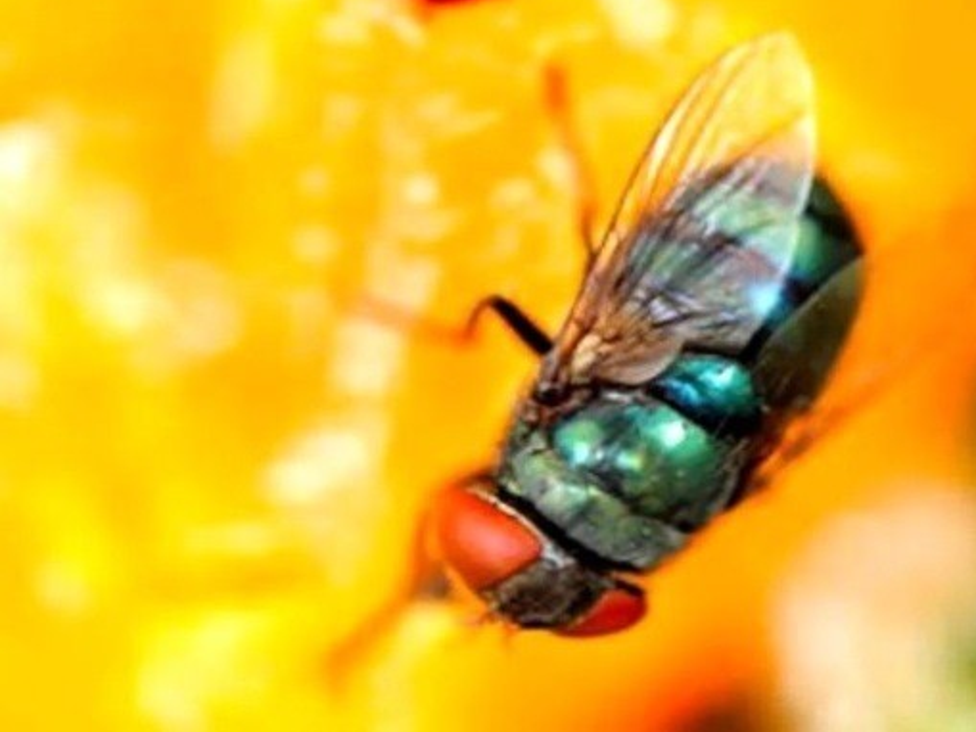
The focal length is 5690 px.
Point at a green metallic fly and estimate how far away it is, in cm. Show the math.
Location: (666, 357)
Edges: (522, 621), (810, 75)
Span in pixels = sqrt((810 - 522)**2 + (621 - 75)**2) = 617 px
Real span ~ 1.1 cm
Depth = focal length * real span / span in pixels = 5690 * 1.1 / 617 = 10.1 cm
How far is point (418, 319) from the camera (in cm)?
10.1
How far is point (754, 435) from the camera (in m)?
0.097
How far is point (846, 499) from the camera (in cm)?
10.7
